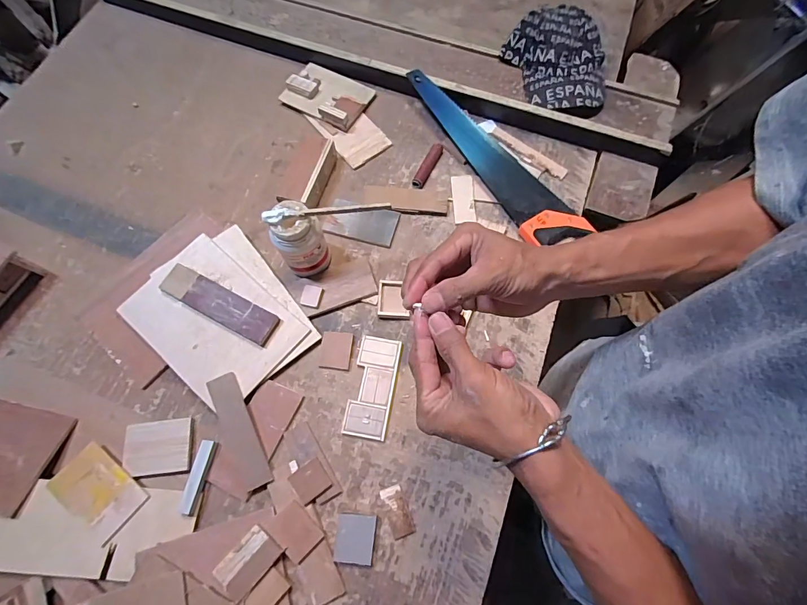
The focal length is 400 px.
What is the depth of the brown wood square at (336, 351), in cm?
64.9
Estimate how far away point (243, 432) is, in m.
0.595
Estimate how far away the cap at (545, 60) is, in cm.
78.9
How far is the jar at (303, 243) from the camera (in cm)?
64.9
